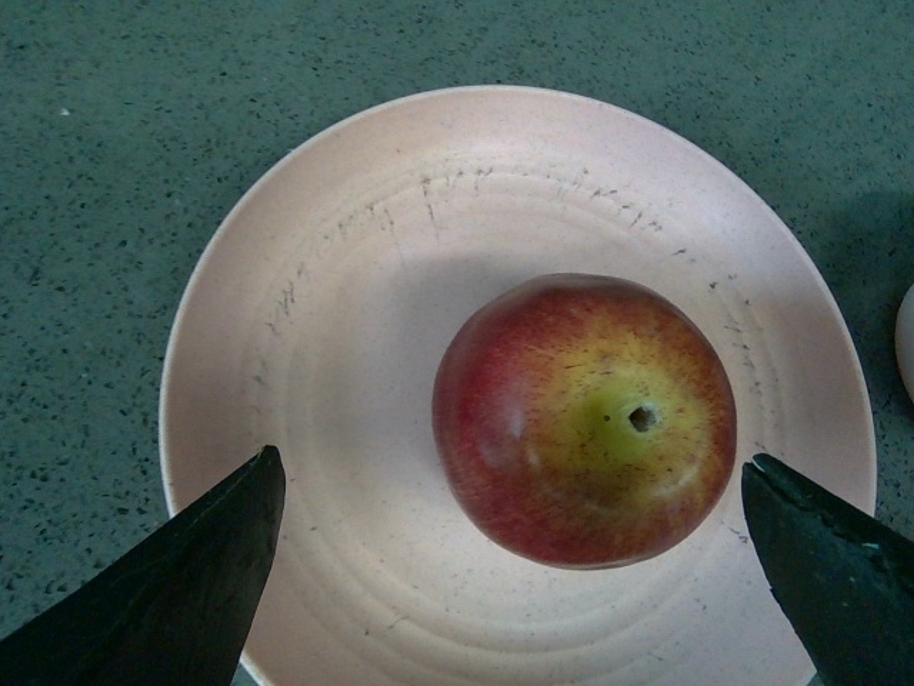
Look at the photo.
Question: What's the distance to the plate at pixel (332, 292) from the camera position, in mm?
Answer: roughly 198 millimetres

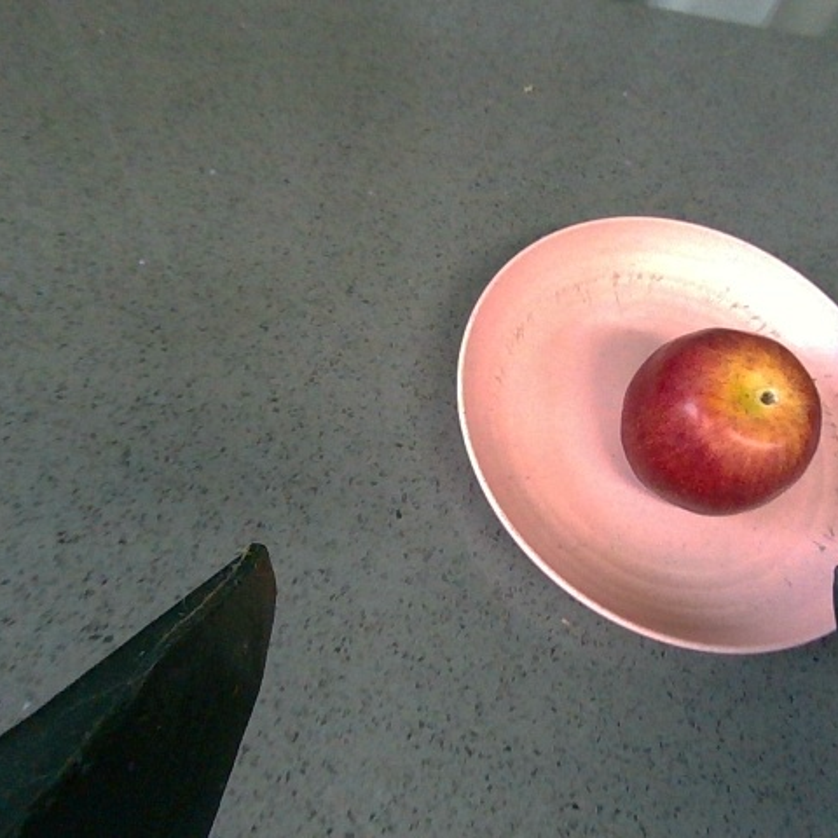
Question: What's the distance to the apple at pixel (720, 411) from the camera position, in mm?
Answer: roughly 270 millimetres

